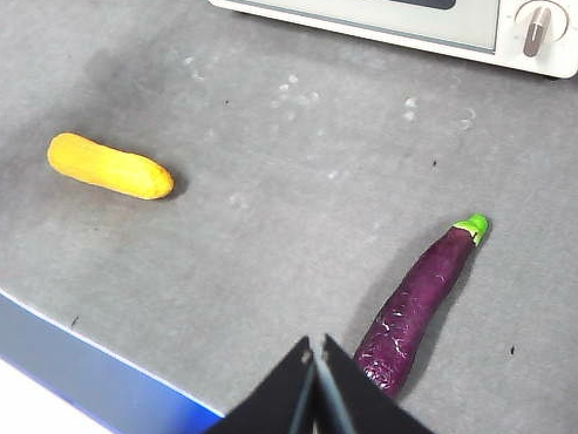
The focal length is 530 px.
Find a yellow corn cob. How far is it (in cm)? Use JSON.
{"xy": [81, 160], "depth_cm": 47.8}
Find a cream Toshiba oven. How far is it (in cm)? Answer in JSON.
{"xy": [527, 19], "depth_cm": 38.3}
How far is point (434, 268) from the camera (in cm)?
36.7
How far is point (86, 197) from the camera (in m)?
0.502
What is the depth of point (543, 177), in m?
0.414
